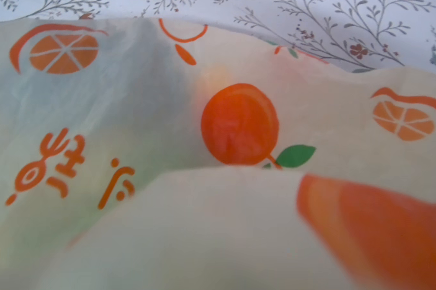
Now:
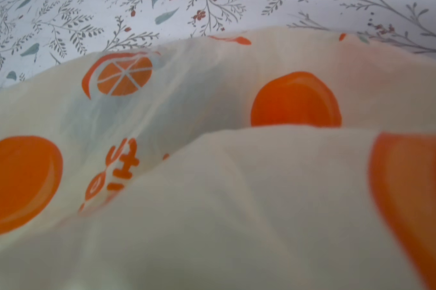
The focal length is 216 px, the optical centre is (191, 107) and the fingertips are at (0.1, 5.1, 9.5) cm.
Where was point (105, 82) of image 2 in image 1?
[40, 57]
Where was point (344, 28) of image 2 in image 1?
[279, 28]
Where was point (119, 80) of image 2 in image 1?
[58, 57]
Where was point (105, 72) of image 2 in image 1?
[41, 45]
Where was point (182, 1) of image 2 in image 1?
out of view
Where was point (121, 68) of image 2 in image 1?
[61, 43]
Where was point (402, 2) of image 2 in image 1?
[322, 14]
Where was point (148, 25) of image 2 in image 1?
out of view
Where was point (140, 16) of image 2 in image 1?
out of view
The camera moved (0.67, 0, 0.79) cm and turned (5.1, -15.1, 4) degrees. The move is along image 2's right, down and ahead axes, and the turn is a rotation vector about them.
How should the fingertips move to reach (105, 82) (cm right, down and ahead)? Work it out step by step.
Same point in image 1: (40, 57)
Lens distortion: small
With the camera's turn undone = (40, 57) rotated by (-5.1, 15.1, -4) degrees = (112, 89)
Disparity in x = 112 − 105 = 7 px, too small to triangulate
Estimated depth ≈ 14.4 cm
Right of the camera = (x − centre x) × depth / focal length = (105 − 191) × 14.4 / 216 = -5.7 cm
Down from the camera = (y − centre y) × depth / focal length = (82 − 107) × 14.4 / 216 = -1.7 cm
From the fingertips = (right, down, depth) − fingertips = (-5.7, -1.7, 14.4) − (0.1, 5.1, 9.5) = (-5.8, -6.8, 4.9) cm
Would closing now pinch that exact spot? no
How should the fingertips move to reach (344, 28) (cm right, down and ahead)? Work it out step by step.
Same point in image 1: (279, 28)
Lens distortion: small
With the camera's turn undone = (279, 28) rotated by (-5.1, 15.1, -4) degrees = (345, 30)
Disparity in y = 30 − 28 = 2 px, too small to triangulate
Estimated depth ≈ 18.1 cm
Right of the camera ≈ 12.8 cm
Down from the camera ≈ -6.2 cm
From the fingertips = (right, down, depth) − fingertips = (12.8, -6.2, 18.1) − (0.1, 5.1, 9.5) = (12.7, -11.3, 8.6) cm
Would closing now pinch that exact spot? no
